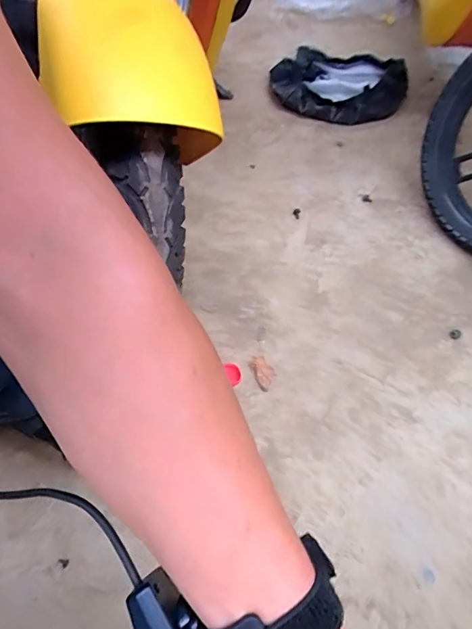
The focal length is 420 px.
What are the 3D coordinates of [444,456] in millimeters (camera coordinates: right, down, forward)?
(275, 188, 554)

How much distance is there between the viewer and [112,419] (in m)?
0.165

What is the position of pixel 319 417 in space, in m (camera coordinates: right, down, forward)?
(0.115, 0.141, 0.575)

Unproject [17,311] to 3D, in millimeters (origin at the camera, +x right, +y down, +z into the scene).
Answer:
(-84, -1, 161)

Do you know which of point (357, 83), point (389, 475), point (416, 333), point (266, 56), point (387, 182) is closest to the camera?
point (389, 475)

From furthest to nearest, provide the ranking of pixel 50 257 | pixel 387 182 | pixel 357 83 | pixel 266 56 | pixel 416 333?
pixel 266 56 > pixel 357 83 > pixel 387 182 > pixel 416 333 > pixel 50 257

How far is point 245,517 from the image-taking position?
6.87 inches

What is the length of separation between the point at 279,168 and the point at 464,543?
0.715 meters

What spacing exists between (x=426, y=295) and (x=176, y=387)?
0.649 meters

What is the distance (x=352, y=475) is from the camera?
538mm

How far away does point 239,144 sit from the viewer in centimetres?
90.5

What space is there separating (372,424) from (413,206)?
449 millimetres

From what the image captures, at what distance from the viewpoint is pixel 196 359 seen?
0.572 feet

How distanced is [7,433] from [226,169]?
62.8 cm

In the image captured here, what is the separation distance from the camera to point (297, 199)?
2.707ft

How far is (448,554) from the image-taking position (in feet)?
1.612

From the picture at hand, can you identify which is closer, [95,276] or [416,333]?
[95,276]

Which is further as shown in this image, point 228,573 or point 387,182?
point 387,182

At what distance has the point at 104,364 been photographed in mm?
163

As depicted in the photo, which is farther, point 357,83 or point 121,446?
point 357,83

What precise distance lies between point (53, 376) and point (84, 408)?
18 millimetres

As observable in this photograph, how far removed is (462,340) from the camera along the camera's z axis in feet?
2.161

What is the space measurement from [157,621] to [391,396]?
1.561 ft
